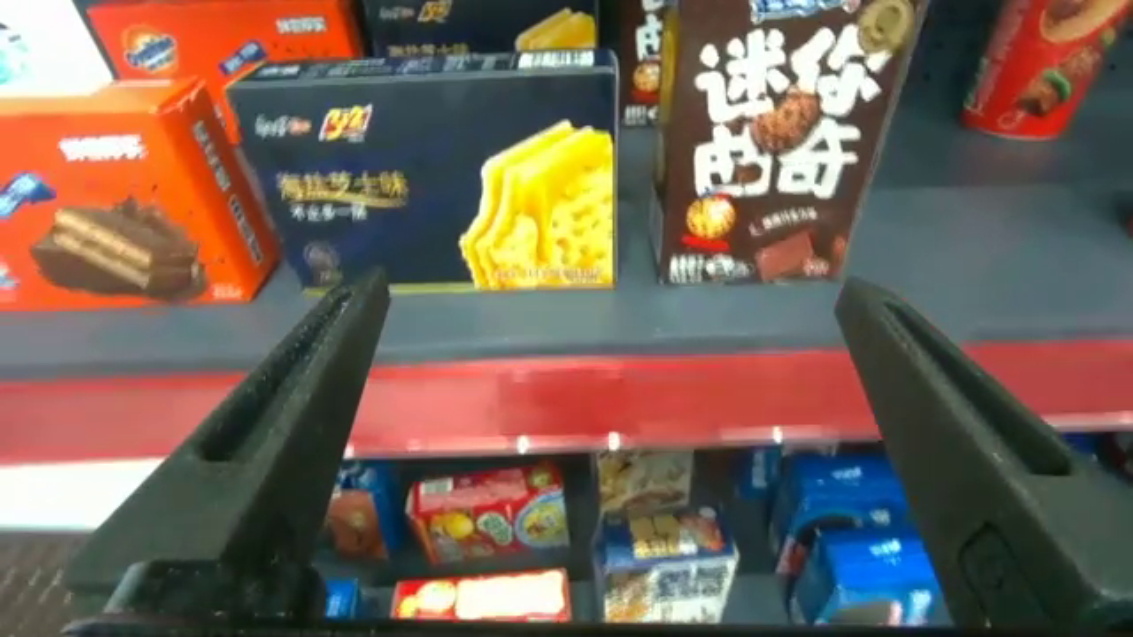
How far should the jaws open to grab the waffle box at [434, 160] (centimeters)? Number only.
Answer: 10.9
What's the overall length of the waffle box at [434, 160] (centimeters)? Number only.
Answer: 16.0
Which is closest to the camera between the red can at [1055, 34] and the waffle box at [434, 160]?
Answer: waffle box
